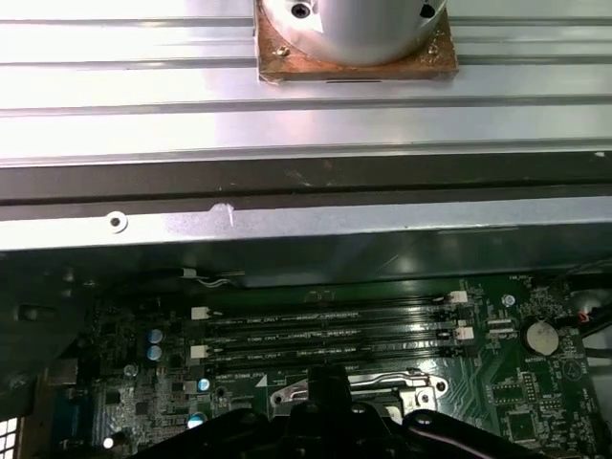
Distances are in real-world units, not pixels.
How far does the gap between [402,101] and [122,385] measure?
0.273m

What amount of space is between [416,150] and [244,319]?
0.574ft

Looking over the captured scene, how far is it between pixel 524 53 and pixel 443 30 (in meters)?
0.074

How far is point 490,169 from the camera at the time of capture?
0.091 m

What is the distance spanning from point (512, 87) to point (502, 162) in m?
0.266

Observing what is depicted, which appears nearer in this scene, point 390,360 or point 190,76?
point 390,360

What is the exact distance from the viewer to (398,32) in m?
0.273

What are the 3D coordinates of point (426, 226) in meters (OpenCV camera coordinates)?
(0.028, -0.002, 0.088)

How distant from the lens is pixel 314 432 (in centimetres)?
9.8

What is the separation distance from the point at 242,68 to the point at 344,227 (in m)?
0.251

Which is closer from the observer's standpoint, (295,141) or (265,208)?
(265,208)

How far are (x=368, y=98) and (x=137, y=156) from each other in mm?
177

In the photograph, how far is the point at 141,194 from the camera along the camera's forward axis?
0.276 feet

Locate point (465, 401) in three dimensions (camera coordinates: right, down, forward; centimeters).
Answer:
(9.4, 9.8, 22.1)

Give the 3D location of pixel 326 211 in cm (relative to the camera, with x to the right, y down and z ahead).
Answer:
(0.5, -0.5, 8.7)

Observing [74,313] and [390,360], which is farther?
[390,360]

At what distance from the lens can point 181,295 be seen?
0.224 metres

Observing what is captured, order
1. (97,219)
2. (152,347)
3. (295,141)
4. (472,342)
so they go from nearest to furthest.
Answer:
(97,219) < (152,347) < (472,342) < (295,141)

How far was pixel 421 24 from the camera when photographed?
10.99 inches

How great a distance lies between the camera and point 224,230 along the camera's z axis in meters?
0.084

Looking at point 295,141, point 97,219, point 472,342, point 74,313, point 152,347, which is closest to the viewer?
point 97,219

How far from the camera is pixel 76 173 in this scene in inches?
3.32

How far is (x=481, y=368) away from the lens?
0.227 meters
